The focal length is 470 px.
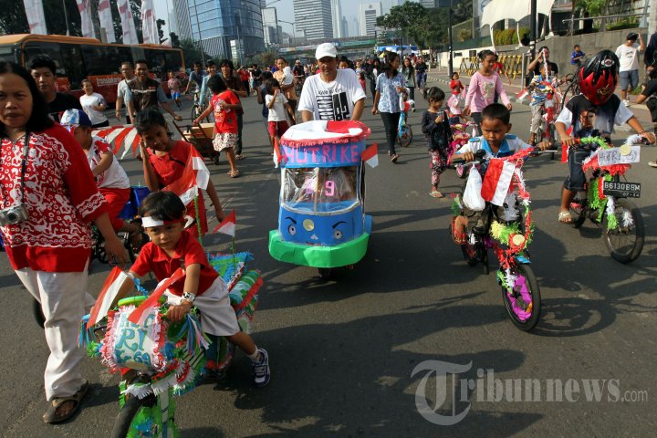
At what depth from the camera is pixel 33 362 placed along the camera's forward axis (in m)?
3.49

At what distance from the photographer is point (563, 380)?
2895 mm

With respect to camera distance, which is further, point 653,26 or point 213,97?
point 653,26

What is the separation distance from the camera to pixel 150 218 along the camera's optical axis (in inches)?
98.3

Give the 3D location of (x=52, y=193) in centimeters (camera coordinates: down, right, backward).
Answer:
(-14, -158, -266)

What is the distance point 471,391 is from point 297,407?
108cm

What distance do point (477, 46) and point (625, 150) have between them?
40293mm

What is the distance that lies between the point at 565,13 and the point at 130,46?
27.7m

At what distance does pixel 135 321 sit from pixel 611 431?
2.52 m

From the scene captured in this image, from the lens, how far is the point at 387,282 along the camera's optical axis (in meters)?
4.36

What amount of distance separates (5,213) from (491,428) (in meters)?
2.94

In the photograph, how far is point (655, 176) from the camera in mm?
6871

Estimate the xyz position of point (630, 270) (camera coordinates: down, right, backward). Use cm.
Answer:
(46, 272, -418)

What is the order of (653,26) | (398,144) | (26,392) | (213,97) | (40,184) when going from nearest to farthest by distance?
(40,184) < (26,392) < (213,97) < (398,144) < (653,26)

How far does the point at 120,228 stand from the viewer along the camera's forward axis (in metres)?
4.49

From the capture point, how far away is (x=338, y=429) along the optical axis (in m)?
2.63

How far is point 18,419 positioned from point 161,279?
1274mm

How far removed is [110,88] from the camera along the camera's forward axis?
82.0 ft

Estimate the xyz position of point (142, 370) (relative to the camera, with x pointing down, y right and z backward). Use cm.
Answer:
(73, -90, -226)

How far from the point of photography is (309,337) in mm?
3572

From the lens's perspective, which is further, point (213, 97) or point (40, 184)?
point (213, 97)

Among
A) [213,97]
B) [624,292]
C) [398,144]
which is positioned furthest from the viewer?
[398,144]

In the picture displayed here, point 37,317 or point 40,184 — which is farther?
point 37,317
